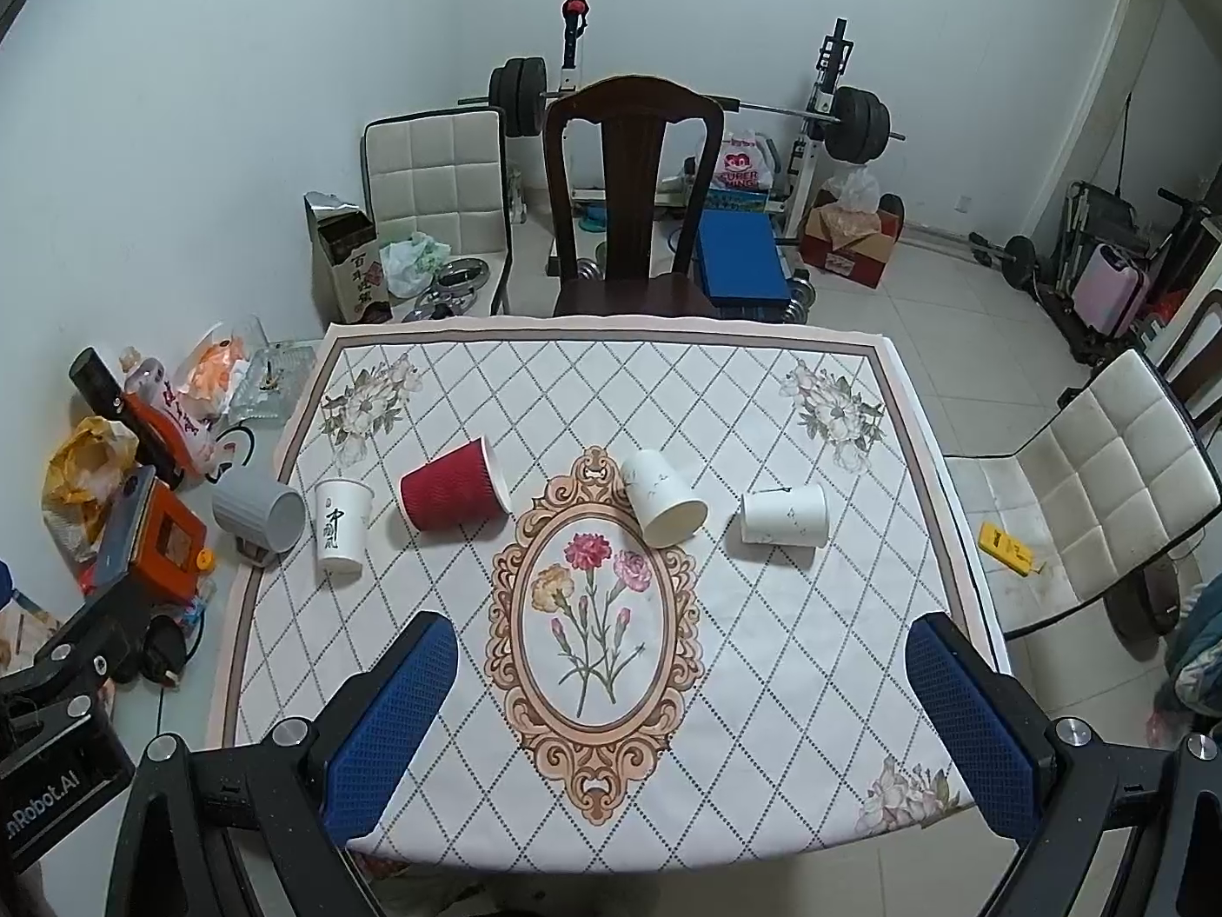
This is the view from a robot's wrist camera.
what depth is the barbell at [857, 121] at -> Roughly 65 inches from the viewpoint.
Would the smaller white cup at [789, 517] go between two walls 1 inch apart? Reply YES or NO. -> NO
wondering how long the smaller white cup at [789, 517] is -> I make the smaller white cup at [789, 517] about 4 inches.
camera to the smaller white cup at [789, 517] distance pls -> I'd estimate 22 inches.
